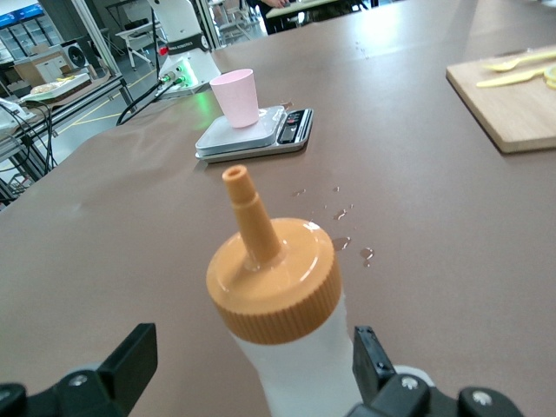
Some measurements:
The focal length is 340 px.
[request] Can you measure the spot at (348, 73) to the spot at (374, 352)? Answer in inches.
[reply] It's about 32.6in.
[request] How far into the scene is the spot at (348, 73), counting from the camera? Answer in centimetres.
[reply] It's about 83.8cm away.
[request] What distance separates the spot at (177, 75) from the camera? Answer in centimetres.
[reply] 106.4cm.
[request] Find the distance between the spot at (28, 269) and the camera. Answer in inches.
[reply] Looks like 18.5in.
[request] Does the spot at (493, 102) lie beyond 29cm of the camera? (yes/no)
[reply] yes
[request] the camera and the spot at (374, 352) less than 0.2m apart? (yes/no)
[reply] yes
